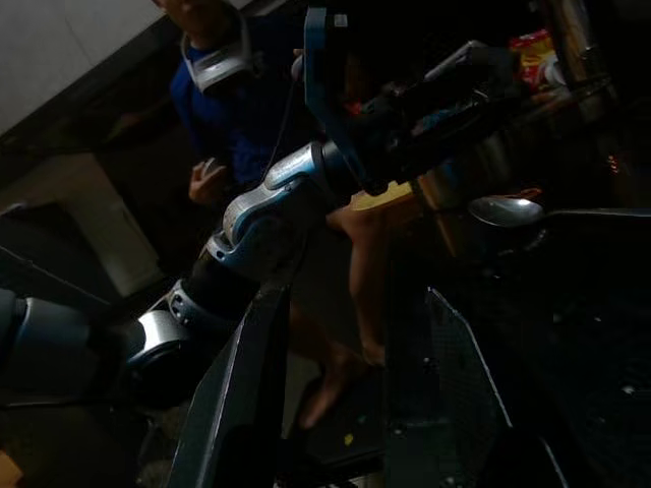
measured depth of point 485,456 (centimetres): 6.9
extra camera distance point 234,35 compared to point 184,305 (centimetres): 67.3
point 66,321 depth value (centimetres): 29.8
camera range gap point 523,203 over point 71,368 (centimetres): 6.1
more remote of the person at 238,112 and point 488,402: person at 238,112
est. distance the person at 238,112 to point 234,35 (centimetres): 18.8
